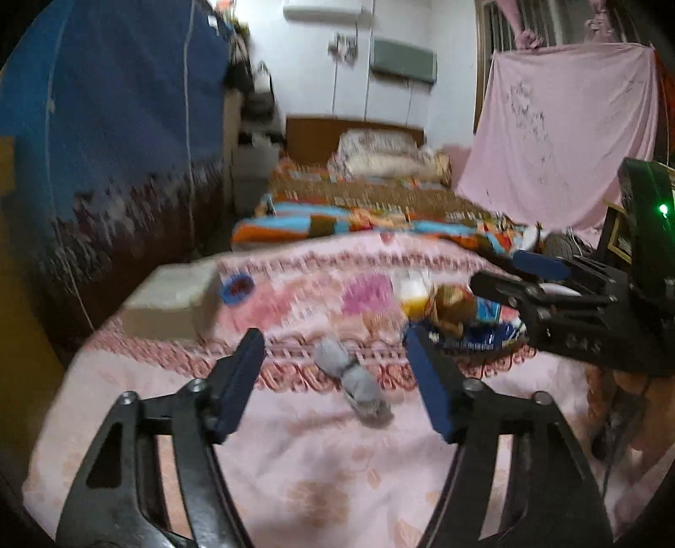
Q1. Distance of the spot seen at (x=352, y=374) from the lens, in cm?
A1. Approx. 15.9 centimetres.

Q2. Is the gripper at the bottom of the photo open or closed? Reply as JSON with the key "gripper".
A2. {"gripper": "open"}

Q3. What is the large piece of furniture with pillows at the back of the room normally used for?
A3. It is a bed, used for sleeping and resting.

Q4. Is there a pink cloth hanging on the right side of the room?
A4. Yes, there is.

